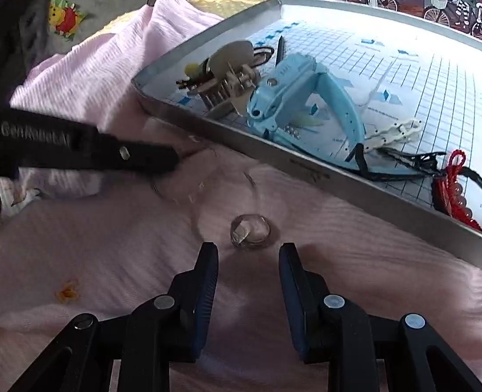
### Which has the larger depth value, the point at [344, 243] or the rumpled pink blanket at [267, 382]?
Farther: the point at [344, 243]

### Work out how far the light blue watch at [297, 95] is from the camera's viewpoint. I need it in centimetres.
12.8 cm or so.

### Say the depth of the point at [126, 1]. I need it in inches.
Its depth is about 63.5 in.

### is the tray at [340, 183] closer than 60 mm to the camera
Nope.

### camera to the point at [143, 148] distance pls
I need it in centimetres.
Depth: 14.8 cm.

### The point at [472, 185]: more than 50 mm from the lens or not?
Yep.

